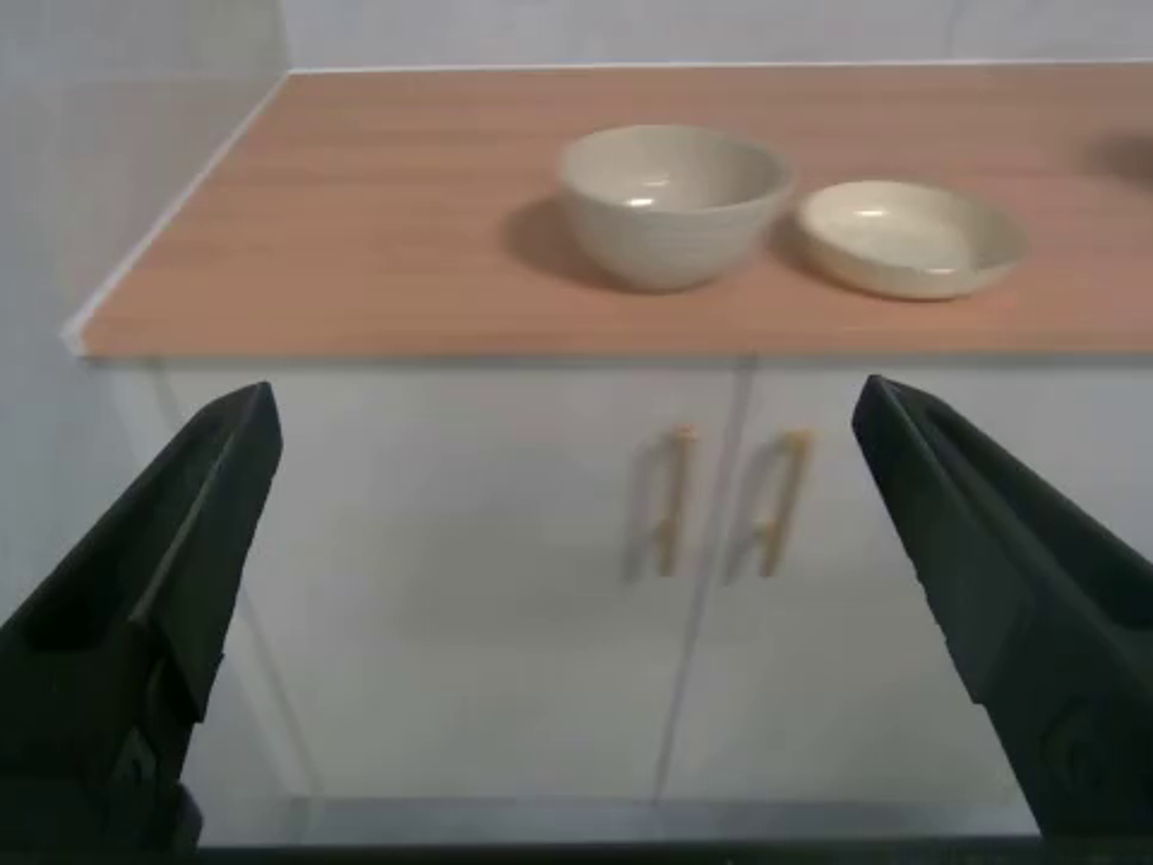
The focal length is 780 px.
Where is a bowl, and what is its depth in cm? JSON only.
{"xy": [673, 188], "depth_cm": 54.9}
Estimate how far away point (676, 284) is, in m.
0.49
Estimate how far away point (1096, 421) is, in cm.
53.3
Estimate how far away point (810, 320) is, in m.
0.47
